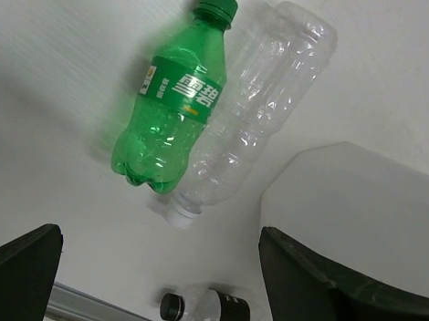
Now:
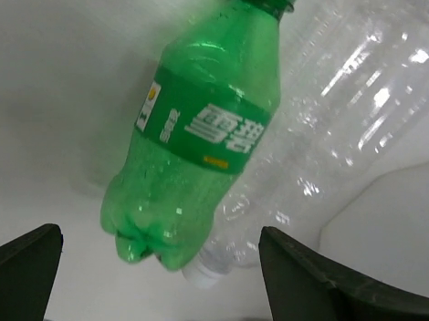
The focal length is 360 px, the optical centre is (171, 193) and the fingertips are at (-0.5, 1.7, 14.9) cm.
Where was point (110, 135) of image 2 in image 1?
[115, 111]
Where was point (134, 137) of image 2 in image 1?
[138, 101]
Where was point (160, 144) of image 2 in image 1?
[156, 100]
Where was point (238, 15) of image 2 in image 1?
[200, 28]
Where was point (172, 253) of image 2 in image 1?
[161, 182]
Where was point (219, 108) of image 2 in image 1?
[192, 76]
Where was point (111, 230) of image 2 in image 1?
[120, 169]
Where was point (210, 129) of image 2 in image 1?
[187, 88]
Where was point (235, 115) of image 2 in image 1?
[201, 81]
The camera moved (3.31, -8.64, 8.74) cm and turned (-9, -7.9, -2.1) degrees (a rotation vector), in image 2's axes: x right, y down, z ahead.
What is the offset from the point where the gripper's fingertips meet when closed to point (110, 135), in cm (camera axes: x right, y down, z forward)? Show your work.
Match in image 1: (115, 111)
Lens distortion: small
With the camera's turn undone = (115, 111) rotated by (9, 7.9, 2.1) degrees = (168, 49)
Shift in y = 49 - 135 = -86 px
Pixels from centre = 49 - 193 = -144 px
Depth = (focal length · move down - pixels from centre · move ahead) / shift = (360 · (-8.64) - (-144) · 8.74) / (-86) = (-3110.4 - (-1258.56)) / (-86) = -1851.84 / (-86) = 21.5 cm
Right of the camera = (x - centre x) · depth / focal length = (110 - 171) · 21.5 / 360 = -3.6 cm
Down from the camera = (y - centre y) · depth / focal length = (135 - 193) · 21.5 / 360 = -3.5 cm
From the fingertips = (right, down, depth) - fingertips = (-3.6, -3.5, 21.5) - (-0.5, 1.7, 14.9) = (-3.1, -5.2, 6.6) cm
Would closing now pinch that exact spot? no
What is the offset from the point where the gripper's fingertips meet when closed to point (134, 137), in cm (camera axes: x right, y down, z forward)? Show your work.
Match in image 1: (138, 101)
Lens distortion: small
With the camera's turn undone = (138, 101) rotated by (9, 7.9, 2.1) degrees = (192, 38)
Shift in y = 38 - 137 = -99 px
Pixels from centre = 38 - 193 = -155 px
Depth = (focal length · move down - pixels from centre · move ahead) / shift = (360 · (-8.64) - (-155) · 8.74) / (-99) = (-3110.4 - (-1354.7)) / (-99) = -1755.7 / (-99) = 17.7 cm
Right of the camera = (x - centre x) · depth / focal length = (134 - 171) · 17.7 / 360 = -1.8 cm
Down from the camera = (y - centre y) · depth / focal length = (137 - 193) · 17.7 / 360 = -2.8 cm
From the fingertips = (right, down, depth) - fingertips = (-1.8, -2.8, 17.7) - (-0.5, 1.7, 14.9) = (-1.3, -4.5, 2.8) cm
Would closing now pinch that exact spot? no
